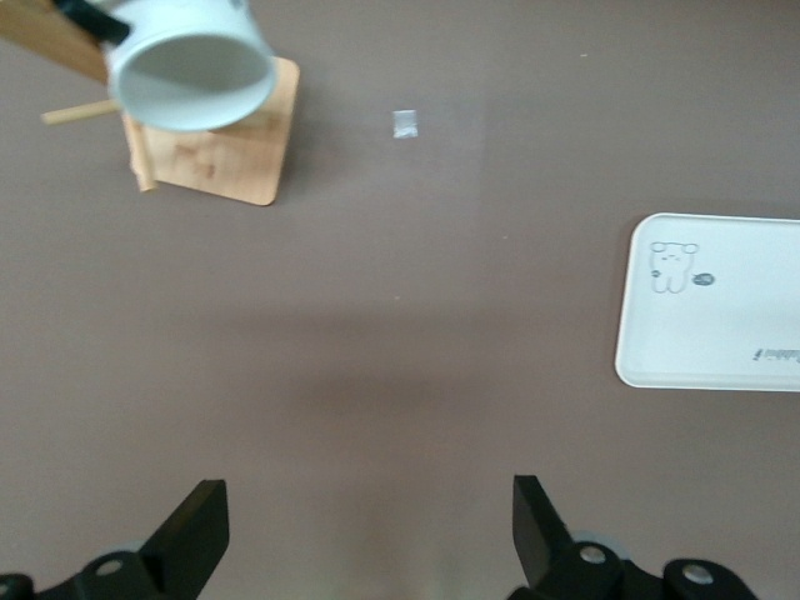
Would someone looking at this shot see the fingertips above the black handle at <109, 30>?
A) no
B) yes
A
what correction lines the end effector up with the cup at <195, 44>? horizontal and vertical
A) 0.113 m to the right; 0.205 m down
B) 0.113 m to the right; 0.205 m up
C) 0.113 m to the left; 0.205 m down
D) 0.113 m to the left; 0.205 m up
D
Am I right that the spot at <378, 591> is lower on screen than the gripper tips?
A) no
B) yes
B
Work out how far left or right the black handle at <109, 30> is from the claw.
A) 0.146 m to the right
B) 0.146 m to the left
B
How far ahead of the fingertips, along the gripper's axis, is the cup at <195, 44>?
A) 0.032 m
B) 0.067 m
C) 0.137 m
C
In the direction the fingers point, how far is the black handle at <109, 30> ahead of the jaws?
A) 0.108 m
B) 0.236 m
A
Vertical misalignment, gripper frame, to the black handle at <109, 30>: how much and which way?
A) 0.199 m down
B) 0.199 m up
B
